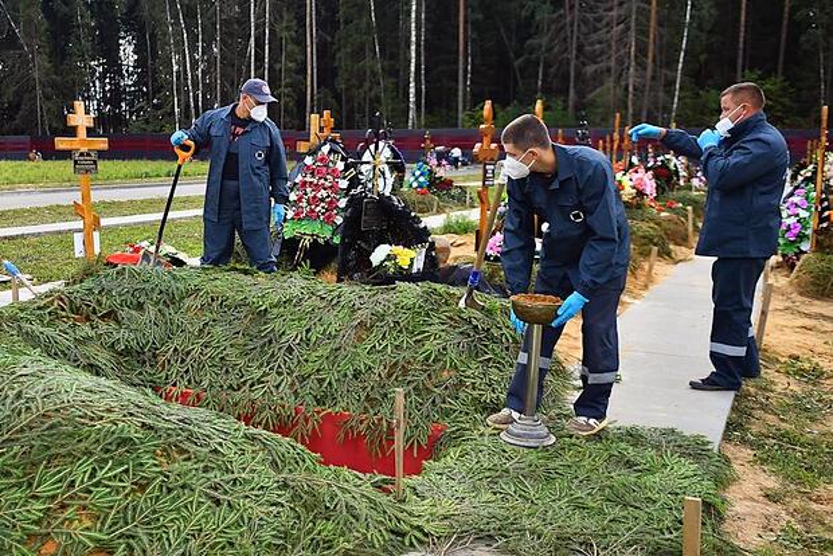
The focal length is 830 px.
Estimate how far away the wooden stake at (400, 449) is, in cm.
291.8
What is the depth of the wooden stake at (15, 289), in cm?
525.0
